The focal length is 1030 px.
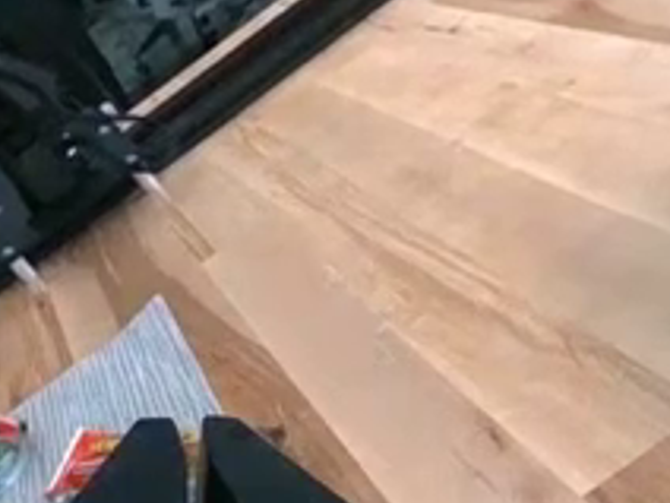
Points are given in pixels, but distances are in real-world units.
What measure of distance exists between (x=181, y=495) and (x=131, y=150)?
0.61 meters

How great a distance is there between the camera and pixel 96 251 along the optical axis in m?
0.65

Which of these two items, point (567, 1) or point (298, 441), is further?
point (567, 1)

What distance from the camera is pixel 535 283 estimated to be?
1.318ft

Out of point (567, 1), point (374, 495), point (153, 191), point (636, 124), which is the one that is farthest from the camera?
point (153, 191)

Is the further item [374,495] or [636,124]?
[636,124]

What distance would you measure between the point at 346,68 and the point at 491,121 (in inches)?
6.97

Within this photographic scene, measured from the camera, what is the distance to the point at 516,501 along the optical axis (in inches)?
12.55

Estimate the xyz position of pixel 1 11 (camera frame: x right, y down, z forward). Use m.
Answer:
(-0.302, -0.222, 0.908)

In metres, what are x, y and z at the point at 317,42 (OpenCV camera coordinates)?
(-0.015, -0.141, 0.722)

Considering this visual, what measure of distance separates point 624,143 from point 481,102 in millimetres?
104

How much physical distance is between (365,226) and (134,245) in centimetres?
18.5

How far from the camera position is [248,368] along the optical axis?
1.468 feet

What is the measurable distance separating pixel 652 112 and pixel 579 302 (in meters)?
0.11

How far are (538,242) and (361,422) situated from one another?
3.94 inches

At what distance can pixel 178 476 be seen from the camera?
8.6 cm

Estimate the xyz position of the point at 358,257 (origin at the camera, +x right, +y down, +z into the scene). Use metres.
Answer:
(0.008, 0.003, 0.475)

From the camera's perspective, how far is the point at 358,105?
0.61 metres

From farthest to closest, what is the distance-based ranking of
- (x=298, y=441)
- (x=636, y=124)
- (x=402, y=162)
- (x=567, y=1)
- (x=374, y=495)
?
(x=567, y=1) → (x=402, y=162) → (x=636, y=124) → (x=298, y=441) → (x=374, y=495)

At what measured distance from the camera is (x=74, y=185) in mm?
698

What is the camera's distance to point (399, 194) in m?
0.51

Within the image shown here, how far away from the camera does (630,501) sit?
0.30 m

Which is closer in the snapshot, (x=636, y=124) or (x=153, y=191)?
(x=636, y=124)
